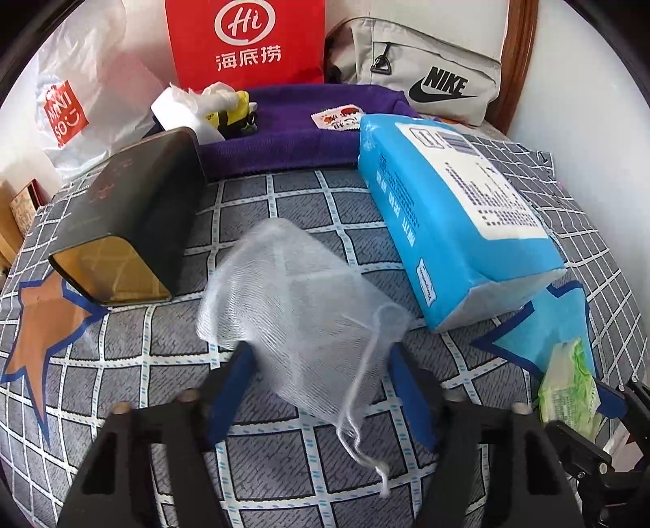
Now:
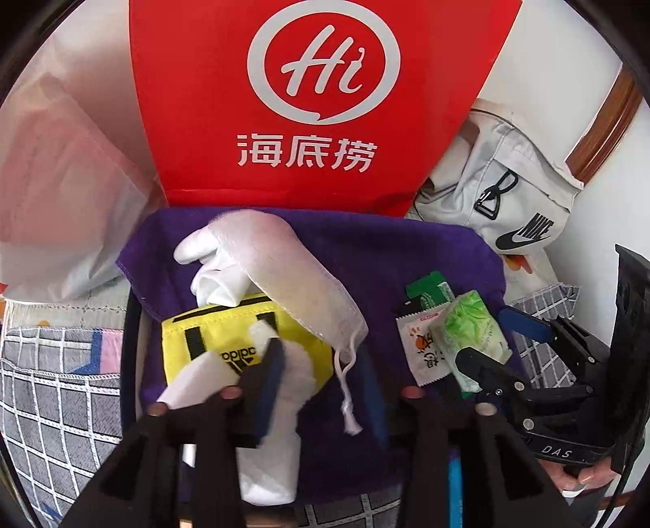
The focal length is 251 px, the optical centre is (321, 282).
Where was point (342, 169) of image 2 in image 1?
[268, 62]
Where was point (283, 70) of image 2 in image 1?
[228, 27]
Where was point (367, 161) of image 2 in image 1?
[278, 54]
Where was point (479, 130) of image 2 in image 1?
[351, 29]
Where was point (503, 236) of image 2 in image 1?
[413, 89]
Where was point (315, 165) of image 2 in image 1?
[253, 62]
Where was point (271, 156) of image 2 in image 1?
[232, 63]
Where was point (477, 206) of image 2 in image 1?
[372, 70]
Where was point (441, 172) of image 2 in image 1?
[340, 59]
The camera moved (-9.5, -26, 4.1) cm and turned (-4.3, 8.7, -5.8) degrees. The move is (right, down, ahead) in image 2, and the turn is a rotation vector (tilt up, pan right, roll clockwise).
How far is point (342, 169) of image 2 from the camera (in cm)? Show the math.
Match in image 1: (268, 62)
Lens distortion: too large to triangulate
Estimated depth ≈ 17.2 cm
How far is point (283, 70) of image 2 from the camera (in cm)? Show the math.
Match in image 1: (228, 27)
Lens distortion: too large to triangulate
Estimated depth ≈ 9.8 cm
